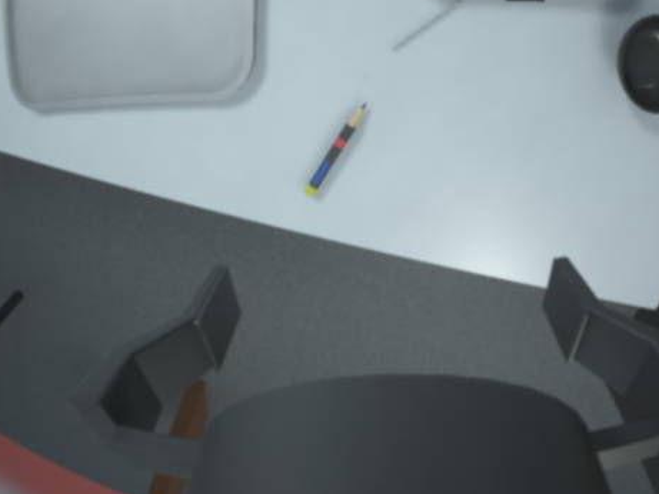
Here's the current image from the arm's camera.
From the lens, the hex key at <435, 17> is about 29.7 cm away.
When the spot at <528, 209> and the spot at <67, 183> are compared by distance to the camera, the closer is the spot at <528, 209>.
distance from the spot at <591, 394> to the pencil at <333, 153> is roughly 223.0 cm
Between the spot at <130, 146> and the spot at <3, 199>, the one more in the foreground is the spot at <130, 146>.
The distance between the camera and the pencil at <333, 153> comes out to 36.7 cm.
